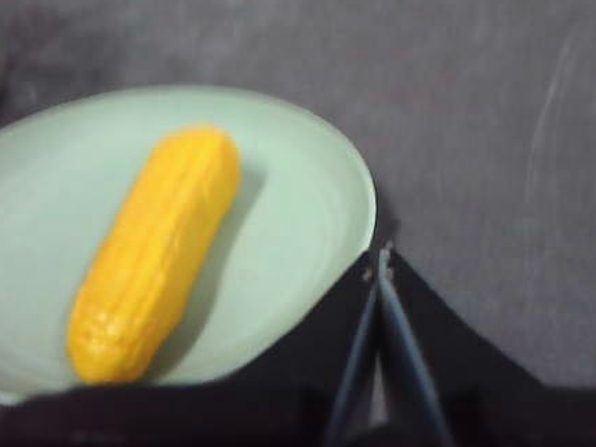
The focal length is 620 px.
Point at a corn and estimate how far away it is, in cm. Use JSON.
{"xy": [130, 302], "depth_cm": 21.8}
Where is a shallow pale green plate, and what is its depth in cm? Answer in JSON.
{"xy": [24, 206], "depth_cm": 29.9}
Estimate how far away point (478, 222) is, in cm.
31.5
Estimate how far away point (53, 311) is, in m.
0.253
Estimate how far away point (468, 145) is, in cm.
37.3
